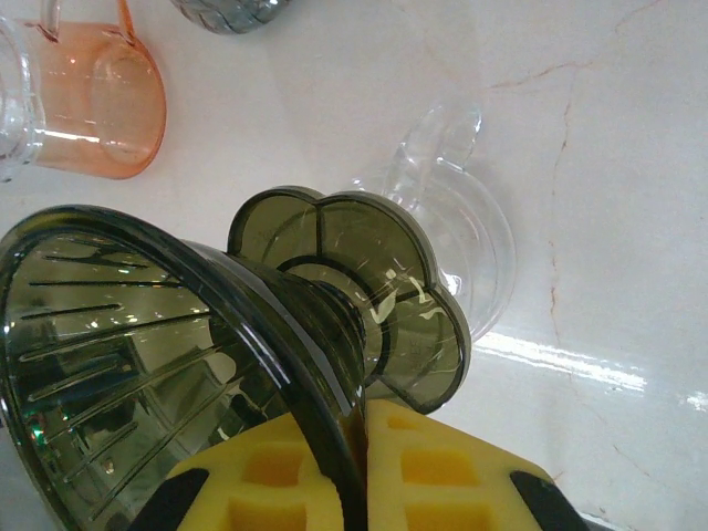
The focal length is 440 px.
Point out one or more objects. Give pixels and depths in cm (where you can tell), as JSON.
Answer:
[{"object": "orange-tinted cup", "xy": [102, 97], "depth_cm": 27.5}, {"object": "dark green dripper", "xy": [155, 321], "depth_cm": 12.3}, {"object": "clear glass carafe", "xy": [470, 238]}]

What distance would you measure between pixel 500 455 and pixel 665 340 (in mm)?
187

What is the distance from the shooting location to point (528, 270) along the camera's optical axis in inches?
8.84

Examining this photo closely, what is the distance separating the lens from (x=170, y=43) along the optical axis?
0.950 ft

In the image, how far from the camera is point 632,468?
224mm

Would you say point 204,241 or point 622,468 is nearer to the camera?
point 622,468

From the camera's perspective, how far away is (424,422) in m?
0.08

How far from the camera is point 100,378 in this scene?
0.12m

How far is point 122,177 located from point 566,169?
0.994ft

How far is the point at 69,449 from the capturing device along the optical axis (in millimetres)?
116

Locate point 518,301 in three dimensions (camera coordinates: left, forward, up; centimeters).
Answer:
(-8.8, 23.0, -1.9)

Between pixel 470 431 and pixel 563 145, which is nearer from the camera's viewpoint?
pixel 563 145

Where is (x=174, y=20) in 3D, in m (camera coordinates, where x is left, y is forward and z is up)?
(0.117, 0.284, 0.162)

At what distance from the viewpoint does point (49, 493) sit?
4.39 inches

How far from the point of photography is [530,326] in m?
0.23

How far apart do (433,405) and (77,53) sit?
0.903ft

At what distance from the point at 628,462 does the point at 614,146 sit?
0.16 m

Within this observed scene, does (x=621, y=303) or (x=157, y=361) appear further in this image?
(x=621, y=303)
